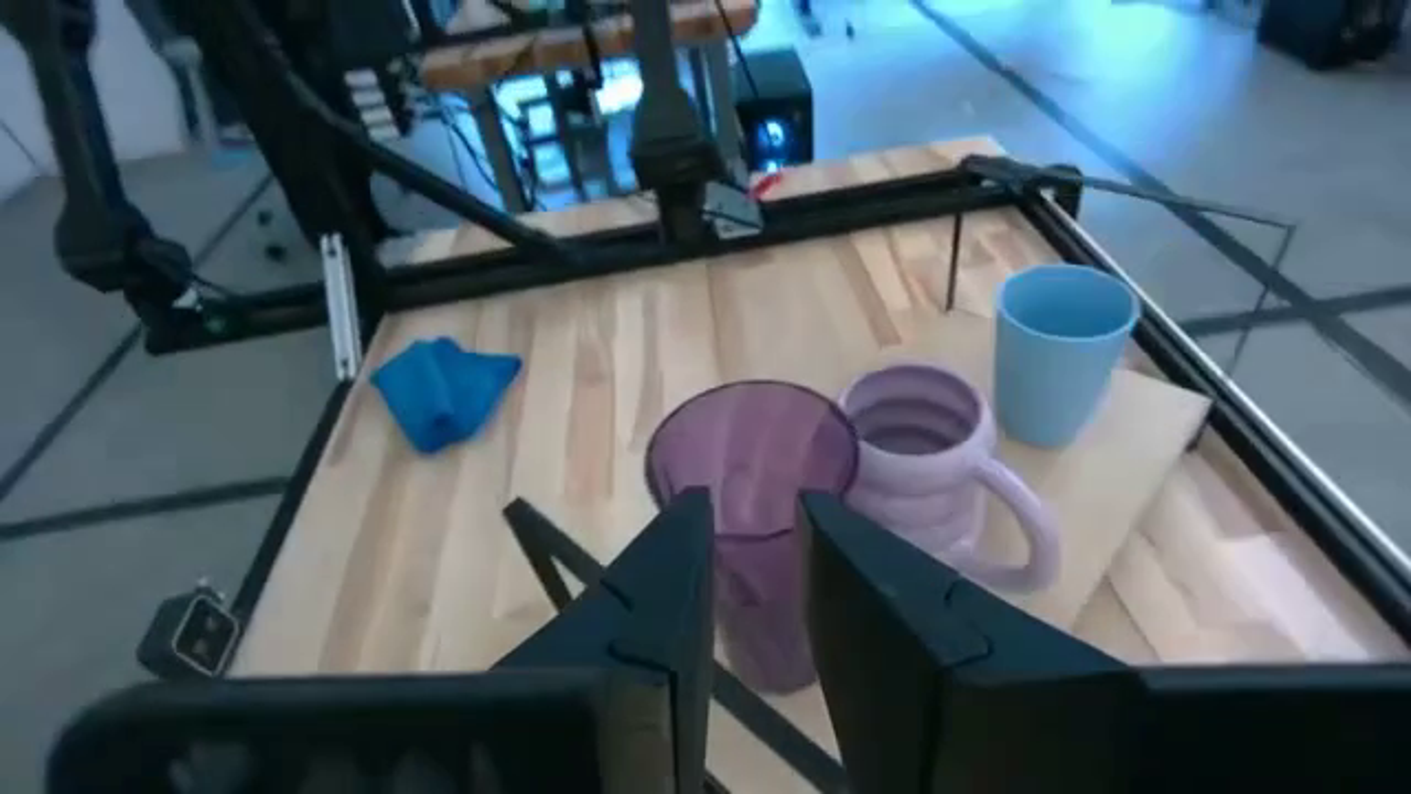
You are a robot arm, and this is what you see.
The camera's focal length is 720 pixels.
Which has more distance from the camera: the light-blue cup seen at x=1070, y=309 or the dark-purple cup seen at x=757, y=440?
the light-blue cup
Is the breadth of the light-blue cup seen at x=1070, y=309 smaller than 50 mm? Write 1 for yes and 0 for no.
0
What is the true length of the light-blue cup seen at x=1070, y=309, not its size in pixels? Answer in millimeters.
roughly 116 mm
